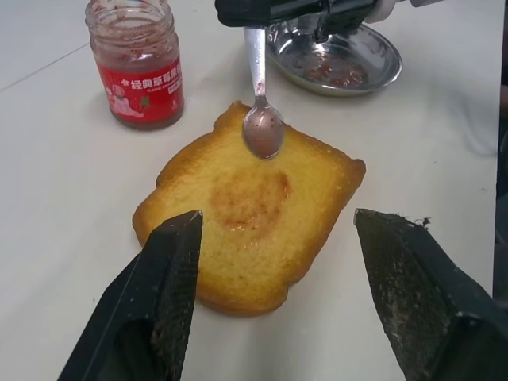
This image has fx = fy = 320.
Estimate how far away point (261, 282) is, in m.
0.16
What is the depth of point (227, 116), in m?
0.23
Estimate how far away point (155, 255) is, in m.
0.07
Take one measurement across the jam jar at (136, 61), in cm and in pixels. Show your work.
Actual span ≈ 5.3 cm
Edge pixels: (98, 69), (178, 53)
Span in pixels = √((178 - 98)² + (69 - 53)²) = 82 px
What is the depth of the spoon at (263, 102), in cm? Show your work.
Actual span ≈ 9.3 cm
Edge pixels: (263, 28), (263, 159)
Span in pixels = 159 - 28 = 131 px
Depth = focal length · actual span / span in pixels = 320 · 9.3 / 131 = 22.7 cm
